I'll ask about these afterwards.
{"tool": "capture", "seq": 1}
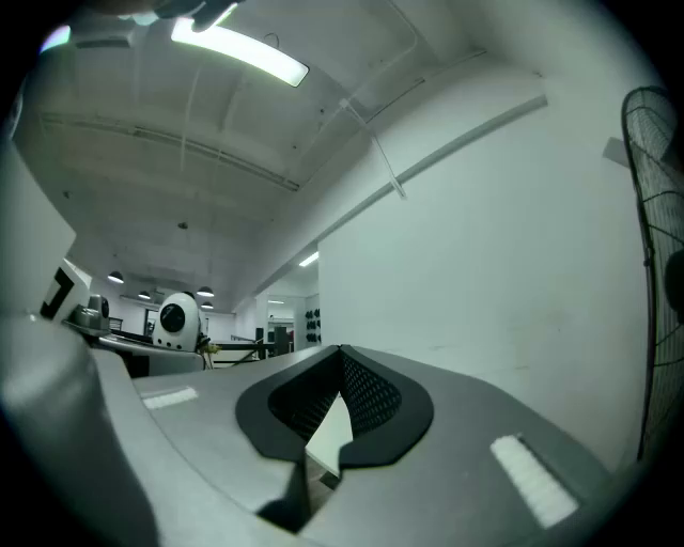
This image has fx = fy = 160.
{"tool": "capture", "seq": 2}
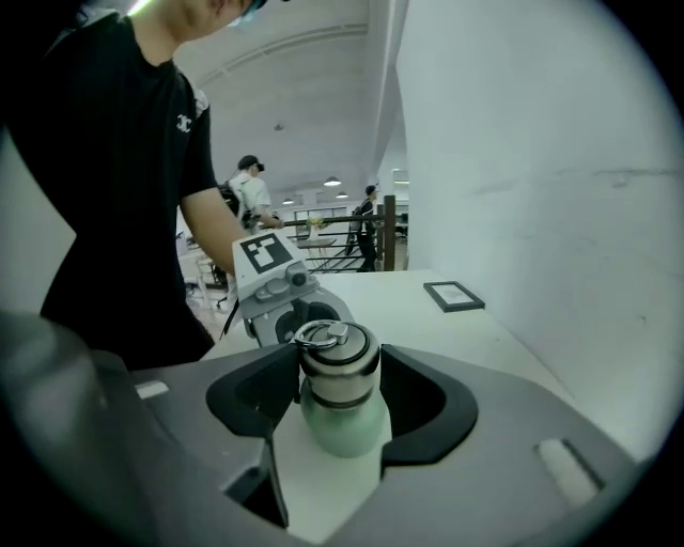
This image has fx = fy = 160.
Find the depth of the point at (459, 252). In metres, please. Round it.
The point at (459, 252) sits about 0.4 metres away.
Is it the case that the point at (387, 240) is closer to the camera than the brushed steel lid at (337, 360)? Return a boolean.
false
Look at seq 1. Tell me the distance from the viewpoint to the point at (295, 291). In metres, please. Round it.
The depth is 5.3 metres.
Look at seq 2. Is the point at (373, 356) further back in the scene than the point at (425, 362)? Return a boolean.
true
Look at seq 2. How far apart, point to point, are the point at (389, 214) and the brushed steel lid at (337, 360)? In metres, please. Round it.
I'd say 2.2 metres.
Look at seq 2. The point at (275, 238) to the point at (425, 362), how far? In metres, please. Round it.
Straight line: 0.2 metres.
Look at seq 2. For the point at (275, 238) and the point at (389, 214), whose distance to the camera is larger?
The point at (389, 214), it's more distant.
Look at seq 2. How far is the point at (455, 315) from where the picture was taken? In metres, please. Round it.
It's roughly 0.3 metres from the lens.
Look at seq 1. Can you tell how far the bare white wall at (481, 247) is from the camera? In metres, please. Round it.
Looks like 0.6 metres.
